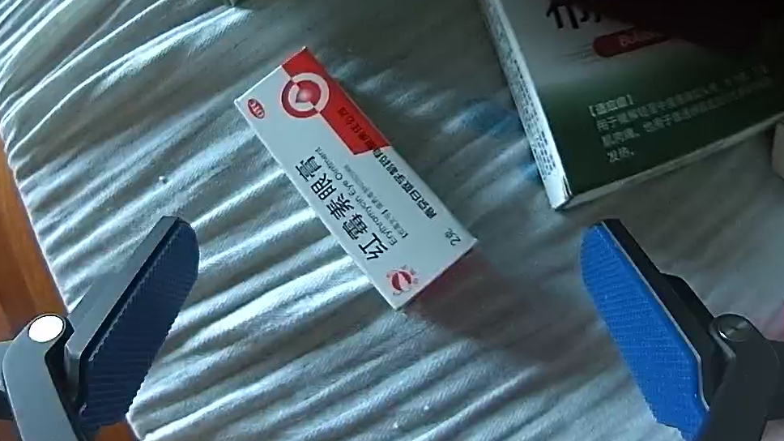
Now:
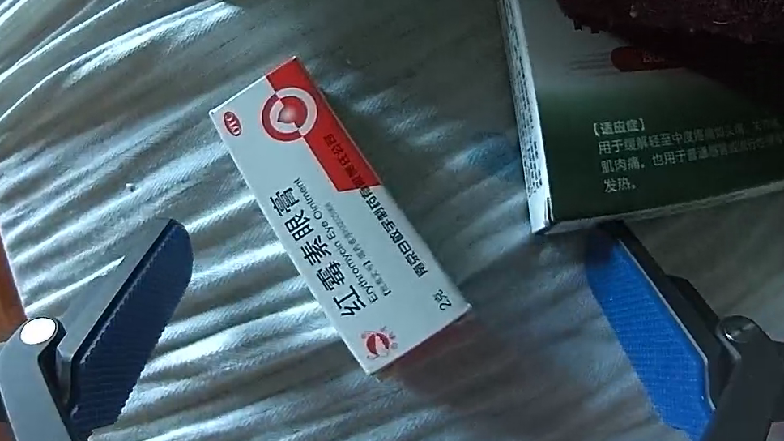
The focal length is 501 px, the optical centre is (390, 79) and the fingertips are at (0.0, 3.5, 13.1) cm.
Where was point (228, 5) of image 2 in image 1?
[239, 9]
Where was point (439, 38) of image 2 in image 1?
[426, 22]
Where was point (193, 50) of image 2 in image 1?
[211, 52]
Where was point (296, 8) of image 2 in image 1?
[299, 7]
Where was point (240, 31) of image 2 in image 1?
[251, 31]
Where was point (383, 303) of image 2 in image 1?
[402, 244]
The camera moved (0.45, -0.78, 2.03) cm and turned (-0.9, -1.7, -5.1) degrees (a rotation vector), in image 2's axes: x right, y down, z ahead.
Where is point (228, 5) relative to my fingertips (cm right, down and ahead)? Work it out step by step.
Match in image 1: (239, 9)
Lens distortion: small
Corrected for the turn = (239, 9) rotated by (0.9, 1.7, 5.1) degrees = (262, -11)
Disparity in x = 262 - 228 = 34 px
Pixels from centre = 262 - 390 = -128 px
Depth = (focal length * move right - pixels from centre * move ahead) / disparity = (501 * 0.45 - (-128) * 2.03) / 34 = (225.45 - (-259.84)) / 34 = 485.29 / 34 = 14.3 cm
Right of the camera ≈ -4.8 cm
Down from the camera ≈ -2.2 cm
Offset = (right, down, depth) - fingertips = (-4.8, -2.2, 14.3) - (0.0, 3.5, 13.1) = (-4.8, -5.7, 1.2) cm
Is that point where the fingertips would close? no
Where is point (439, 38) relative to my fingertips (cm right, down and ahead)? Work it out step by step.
Match in image 1: (426, 22)
Lens distortion: small
Corrected for the turn = (426, 22) rotated by (0.9, 1.7, 5.1) degrees = (446, 18)
Disparity in y = 18 - 38 = -20 px
Pixels from centre = 18 - 79 = -61 px
Depth = (focal length * move down - pixels from centre * move ahead) / disparity = (501 * (-0.78) - (-61) * 2.03) / (-20) = (-390.78 - (-123.83)) / (-20) = -266.95 / (-20) = 13.3 cm
Right of the camera = (x - centre x) * depth / focal length = (439 - 390) * 13.3 / 501 = 1.3 cm
Down from the camera = (y - centre y) * depth / focal length = (38 - 79) * 13.3 / 501 = -1.1 cm
Offset = (right, down, depth) - fingertips = (1.3, -1.1, 13.3) - (0.0, 3.5, 13.1) = (1.3, -4.6, 0.2) cm
Is that point where the fingertips would close? no
